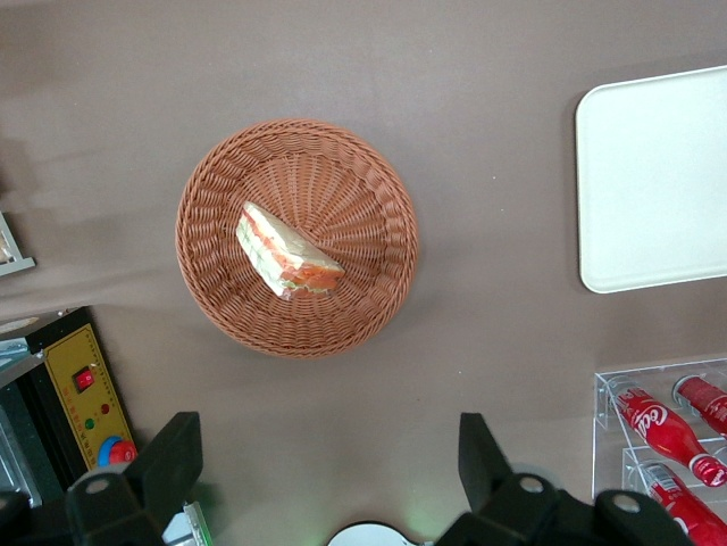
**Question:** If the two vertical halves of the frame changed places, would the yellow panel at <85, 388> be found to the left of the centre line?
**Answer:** No.

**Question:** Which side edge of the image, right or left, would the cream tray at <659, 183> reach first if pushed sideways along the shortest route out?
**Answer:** Right.

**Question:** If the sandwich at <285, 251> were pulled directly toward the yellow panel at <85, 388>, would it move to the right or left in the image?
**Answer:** Left.

